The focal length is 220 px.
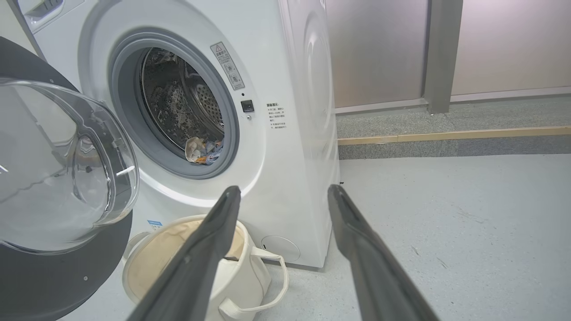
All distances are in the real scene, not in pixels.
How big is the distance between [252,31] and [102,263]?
1.736 feet

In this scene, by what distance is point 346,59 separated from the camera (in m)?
1.18

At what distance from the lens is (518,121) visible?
2.885ft

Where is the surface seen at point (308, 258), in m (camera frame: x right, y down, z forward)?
(0.065, 0.264, 0.578)

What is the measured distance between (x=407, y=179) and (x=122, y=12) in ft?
3.33

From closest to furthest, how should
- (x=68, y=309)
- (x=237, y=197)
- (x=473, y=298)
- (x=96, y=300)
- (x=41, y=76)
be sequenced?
(x=237, y=197), (x=68, y=309), (x=41, y=76), (x=473, y=298), (x=96, y=300)

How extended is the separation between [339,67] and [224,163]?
0.97m

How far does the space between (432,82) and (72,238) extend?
141.4cm

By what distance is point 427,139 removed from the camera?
0.95 metres

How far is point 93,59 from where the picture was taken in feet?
1.56

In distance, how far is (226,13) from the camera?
33.8cm

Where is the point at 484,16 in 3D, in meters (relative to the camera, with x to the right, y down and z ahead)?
(0.907, -0.646, 0.931)

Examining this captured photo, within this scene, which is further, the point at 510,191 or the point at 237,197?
the point at 510,191

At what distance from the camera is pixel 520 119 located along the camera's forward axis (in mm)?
886

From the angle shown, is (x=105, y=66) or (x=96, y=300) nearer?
(x=105, y=66)

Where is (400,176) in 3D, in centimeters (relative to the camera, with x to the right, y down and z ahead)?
(48.9, 7.3, 91.5)

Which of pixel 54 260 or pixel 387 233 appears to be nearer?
pixel 54 260

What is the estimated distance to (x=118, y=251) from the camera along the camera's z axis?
1.581 feet

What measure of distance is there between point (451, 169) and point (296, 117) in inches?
33.03

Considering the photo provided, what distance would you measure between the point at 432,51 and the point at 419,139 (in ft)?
1.49

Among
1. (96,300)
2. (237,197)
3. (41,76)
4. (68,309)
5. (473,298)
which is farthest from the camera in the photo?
(96,300)

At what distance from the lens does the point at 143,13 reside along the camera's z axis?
0.39 m

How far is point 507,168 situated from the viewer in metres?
0.81
